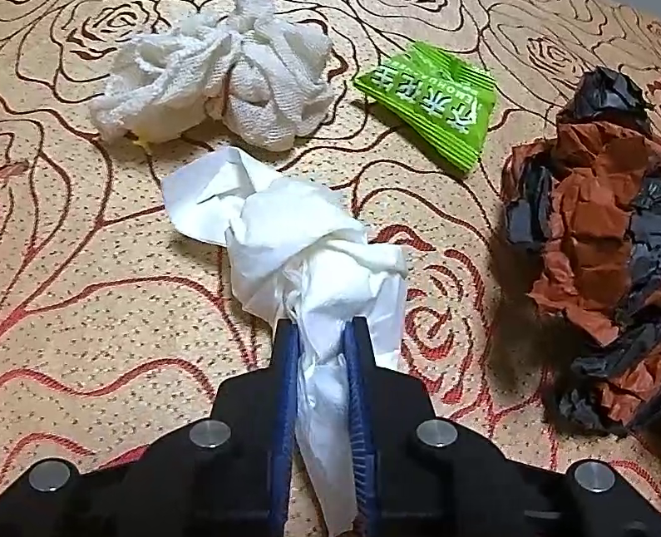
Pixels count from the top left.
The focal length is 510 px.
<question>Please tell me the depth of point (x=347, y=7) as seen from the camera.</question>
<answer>27.4 cm from the camera.</answer>
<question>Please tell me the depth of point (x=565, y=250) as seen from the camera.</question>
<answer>13.0 cm from the camera.</answer>
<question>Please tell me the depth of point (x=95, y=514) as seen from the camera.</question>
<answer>6.7 cm from the camera.</answer>
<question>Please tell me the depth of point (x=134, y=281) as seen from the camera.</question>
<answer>14.9 cm from the camera.</answer>
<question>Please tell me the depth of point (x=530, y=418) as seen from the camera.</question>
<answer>14.1 cm from the camera.</answer>
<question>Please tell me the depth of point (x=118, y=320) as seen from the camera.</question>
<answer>14.1 cm from the camera.</answer>
